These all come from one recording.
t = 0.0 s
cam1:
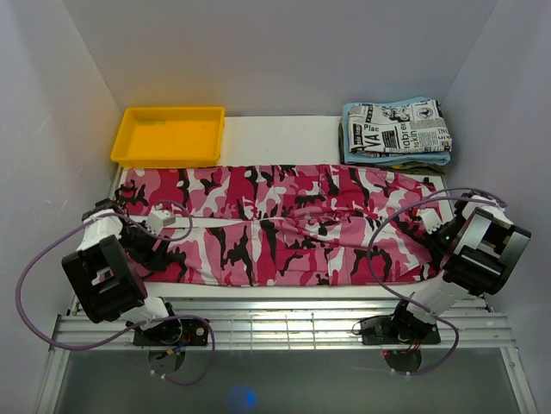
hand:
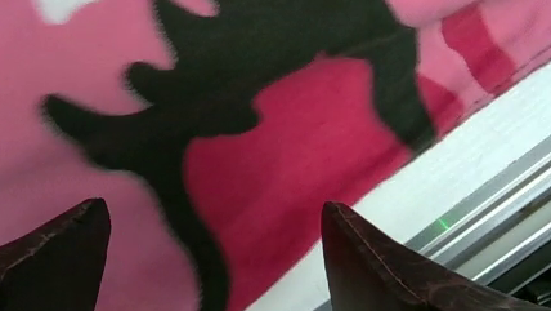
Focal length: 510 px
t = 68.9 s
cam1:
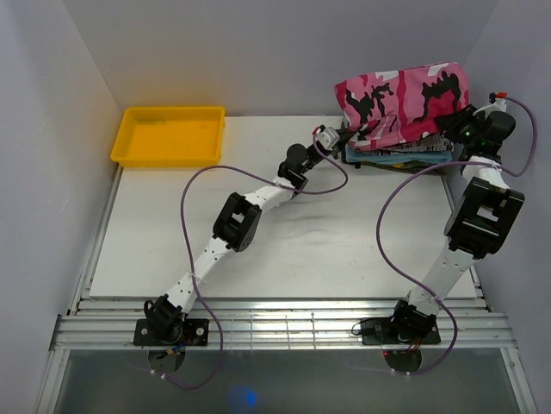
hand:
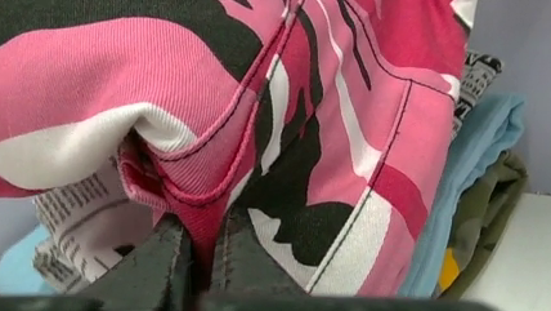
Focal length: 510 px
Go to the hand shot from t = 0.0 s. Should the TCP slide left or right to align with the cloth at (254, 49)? right
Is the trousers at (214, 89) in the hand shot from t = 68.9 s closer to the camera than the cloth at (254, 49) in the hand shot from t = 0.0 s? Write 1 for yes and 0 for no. 1
